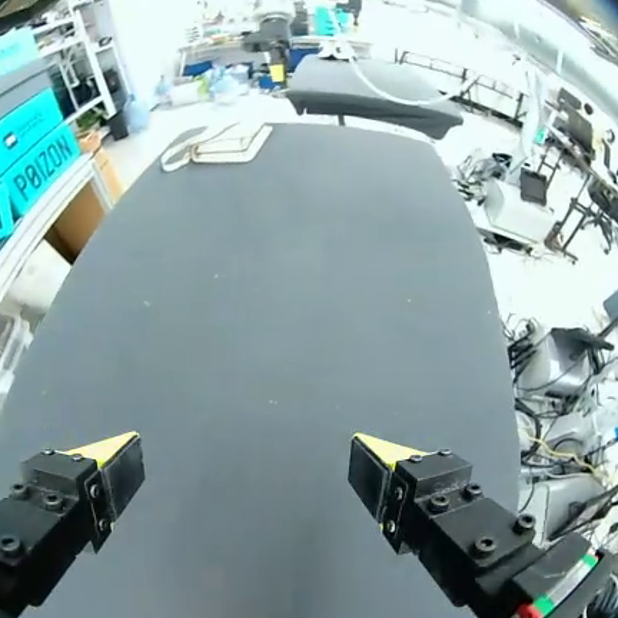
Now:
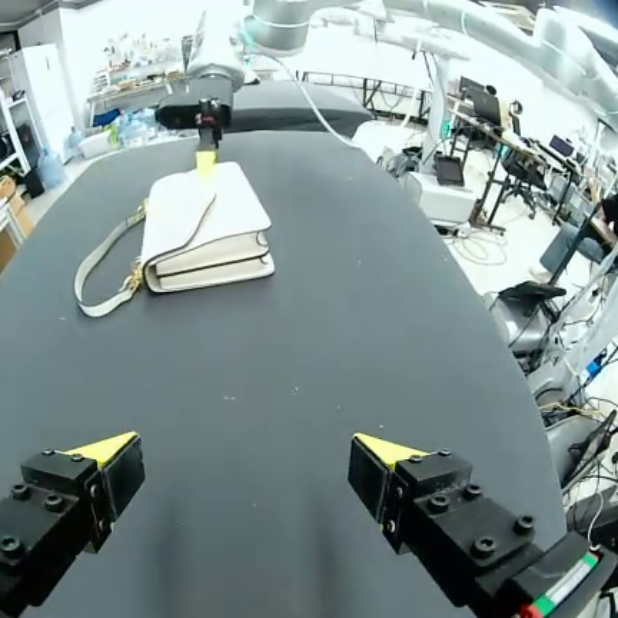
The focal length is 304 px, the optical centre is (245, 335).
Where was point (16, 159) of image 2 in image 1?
[101, 102]
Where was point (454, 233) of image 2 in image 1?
[527, 251]
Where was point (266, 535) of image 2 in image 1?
[269, 503]
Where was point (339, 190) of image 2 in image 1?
[410, 214]
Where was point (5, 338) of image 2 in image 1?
[91, 305]
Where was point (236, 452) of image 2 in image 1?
[264, 439]
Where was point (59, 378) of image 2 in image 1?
[138, 352]
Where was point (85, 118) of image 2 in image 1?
[175, 67]
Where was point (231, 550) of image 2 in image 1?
[242, 507]
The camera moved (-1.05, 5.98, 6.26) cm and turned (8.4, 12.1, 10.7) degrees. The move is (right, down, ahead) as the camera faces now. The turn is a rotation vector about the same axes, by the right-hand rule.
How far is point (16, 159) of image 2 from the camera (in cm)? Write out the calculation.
Same point in image 1: (101, 102)
Lens distortion: too large to triangulate
Depth ≈ 232.3 cm
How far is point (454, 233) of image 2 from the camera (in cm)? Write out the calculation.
Same point in image 1: (527, 251)
Lens distortion: too large to triangulate
Depth ≈ 165.1 cm
